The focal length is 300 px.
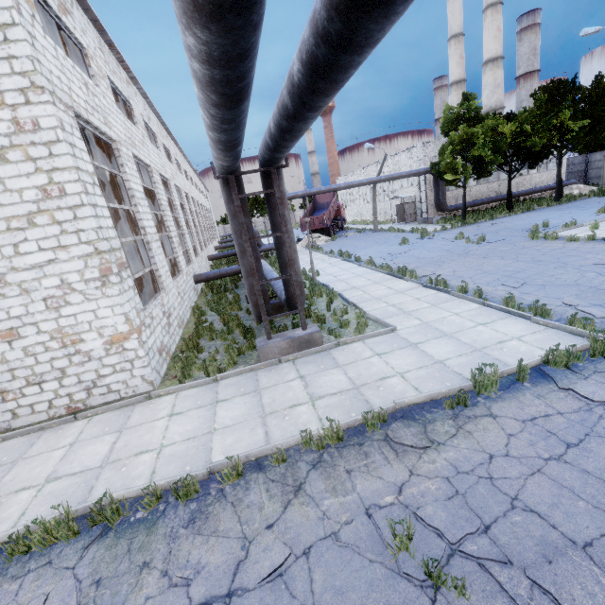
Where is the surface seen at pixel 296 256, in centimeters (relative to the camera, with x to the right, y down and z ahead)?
(-17, -124, 818)

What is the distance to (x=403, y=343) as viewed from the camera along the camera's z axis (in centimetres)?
784

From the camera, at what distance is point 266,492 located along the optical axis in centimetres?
436

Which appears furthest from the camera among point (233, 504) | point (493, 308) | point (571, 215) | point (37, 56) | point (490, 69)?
point (490, 69)

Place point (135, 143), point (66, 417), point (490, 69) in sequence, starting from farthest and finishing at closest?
point (490, 69) → point (135, 143) → point (66, 417)

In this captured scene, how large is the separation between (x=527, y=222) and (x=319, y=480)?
2424cm

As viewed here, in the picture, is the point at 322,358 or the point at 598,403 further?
the point at 322,358

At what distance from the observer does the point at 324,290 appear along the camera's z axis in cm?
1275

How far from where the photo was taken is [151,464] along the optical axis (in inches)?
210

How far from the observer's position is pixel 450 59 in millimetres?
47906

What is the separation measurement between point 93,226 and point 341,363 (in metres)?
6.53

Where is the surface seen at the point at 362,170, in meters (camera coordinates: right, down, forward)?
(8.84, -19.43, 44.56)

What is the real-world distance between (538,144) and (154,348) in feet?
100

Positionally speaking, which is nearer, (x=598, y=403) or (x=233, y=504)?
(x=233, y=504)

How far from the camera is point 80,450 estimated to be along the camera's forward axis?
6043mm

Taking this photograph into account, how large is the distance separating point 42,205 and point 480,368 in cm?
949

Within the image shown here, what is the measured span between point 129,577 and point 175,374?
515 cm

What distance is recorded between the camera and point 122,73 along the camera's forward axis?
42.6 ft

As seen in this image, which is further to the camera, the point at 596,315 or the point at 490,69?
the point at 490,69

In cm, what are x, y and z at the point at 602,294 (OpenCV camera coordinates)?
(819, -22, 825)

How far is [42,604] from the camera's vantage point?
3.46 m

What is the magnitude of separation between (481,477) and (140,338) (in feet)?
24.9

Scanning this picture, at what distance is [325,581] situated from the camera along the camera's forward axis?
3.19m
